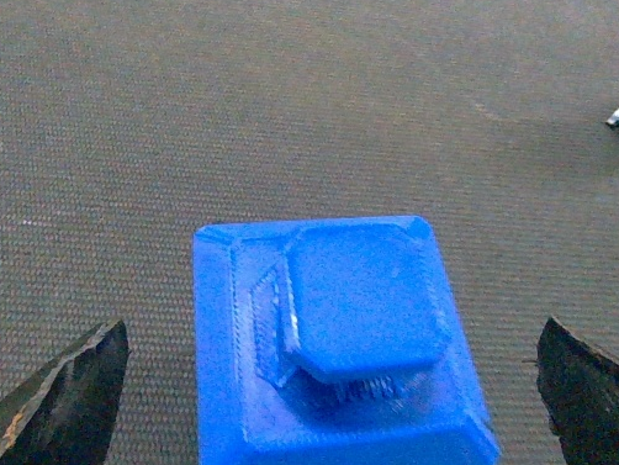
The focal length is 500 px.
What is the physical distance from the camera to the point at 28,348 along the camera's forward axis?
143 mm

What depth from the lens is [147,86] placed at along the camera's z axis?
0.21m

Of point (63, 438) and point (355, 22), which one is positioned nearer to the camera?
point (63, 438)

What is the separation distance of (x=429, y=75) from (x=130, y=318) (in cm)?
17.5

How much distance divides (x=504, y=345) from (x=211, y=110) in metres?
0.14

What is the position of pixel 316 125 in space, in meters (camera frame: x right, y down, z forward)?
(0.003, -0.045, 0.209)

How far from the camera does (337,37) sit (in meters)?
0.24

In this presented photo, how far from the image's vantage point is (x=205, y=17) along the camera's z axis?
0.777ft

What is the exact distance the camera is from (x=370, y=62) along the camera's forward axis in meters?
0.24

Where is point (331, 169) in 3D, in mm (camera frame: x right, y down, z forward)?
(8, -25, 197)

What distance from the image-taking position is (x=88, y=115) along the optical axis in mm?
193

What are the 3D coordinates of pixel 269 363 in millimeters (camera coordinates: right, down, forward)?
(-6, 20, 75)

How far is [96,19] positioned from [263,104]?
0.295ft

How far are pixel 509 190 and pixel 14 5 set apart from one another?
23.2 cm

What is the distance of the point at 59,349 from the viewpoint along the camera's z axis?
0.14m

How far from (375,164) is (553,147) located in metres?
0.09

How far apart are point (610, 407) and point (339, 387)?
45mm

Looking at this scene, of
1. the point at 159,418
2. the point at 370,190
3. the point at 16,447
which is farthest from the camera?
the point at 370,190

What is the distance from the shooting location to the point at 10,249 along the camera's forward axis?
157mm

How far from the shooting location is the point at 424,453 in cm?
7.6

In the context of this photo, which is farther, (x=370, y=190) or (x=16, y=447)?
(x=370, y=190)

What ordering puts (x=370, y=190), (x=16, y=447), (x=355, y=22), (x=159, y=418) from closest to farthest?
1. (x=16, y=447)
2. (x=159, y=418)
3. (x=370, y=190)
4. (x=355, y=22)
